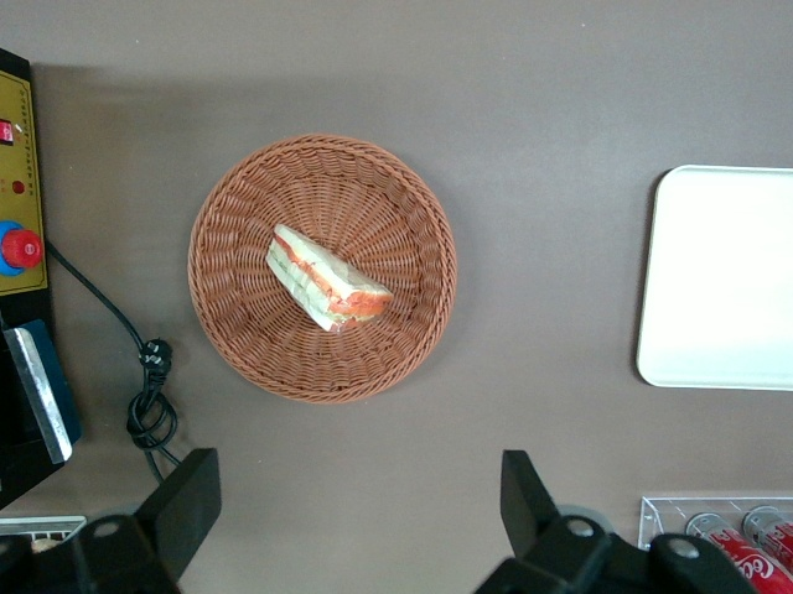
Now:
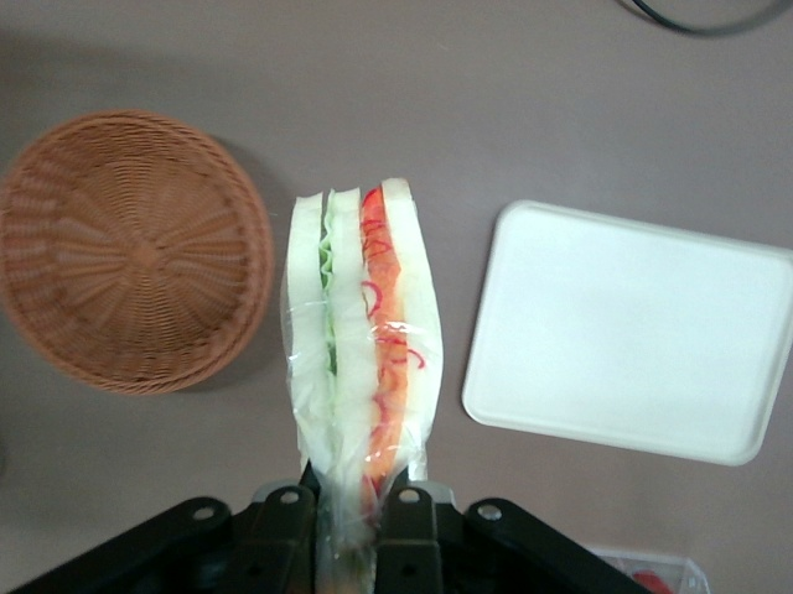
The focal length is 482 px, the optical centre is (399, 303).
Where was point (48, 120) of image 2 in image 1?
[218, 157]
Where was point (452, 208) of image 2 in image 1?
[608, 182]
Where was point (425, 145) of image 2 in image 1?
[576, 124]
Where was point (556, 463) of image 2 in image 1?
[733, 416]
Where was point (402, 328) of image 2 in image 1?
out of view
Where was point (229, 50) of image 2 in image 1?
[378, 62]
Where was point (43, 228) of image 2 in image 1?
[229, 258]
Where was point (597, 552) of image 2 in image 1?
[784, 499]
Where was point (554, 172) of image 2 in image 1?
[706, 131]
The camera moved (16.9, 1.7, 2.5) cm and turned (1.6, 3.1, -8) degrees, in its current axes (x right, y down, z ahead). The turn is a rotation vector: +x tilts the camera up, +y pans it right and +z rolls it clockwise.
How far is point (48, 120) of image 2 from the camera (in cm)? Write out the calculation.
Match in image 1: (218, 157)
Lens distortion: small
Without the rotation = (218, 157) rotated by (-1.6, -3.1, 8) degrees = (211, 143)
Disparity in x = 211 − 48 = 163 px
Pixels from centre = 211 − 399 = -188 px
Depth = (focal length × move right − pixels from centre × move ahead) / disparity = (482 × 16.9 − (-188) × 2.5) / 163 = (8145.8 − (-470)) / 163 = 8615.8 / 163 = 52.9 cm
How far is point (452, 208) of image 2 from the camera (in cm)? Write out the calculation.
Match in image 1: (608, 182)
Lens distortion: small
Without the rotation = (608, 182) rotated by (-1.6, -3.1, 8) degrees = (590, 226)
Disparity in x = 590 − 452 = 138 px
Pixels from centre = 590 − 399 = 191 px
Depth = (focal length × move right − pixels from centre × move ahead) / disparity = (482 × 16.9 − 191 × 2.5) / 138 = (8145.8 − 477.5) / 138 = 7668.3 / 138 = 55.6 cm
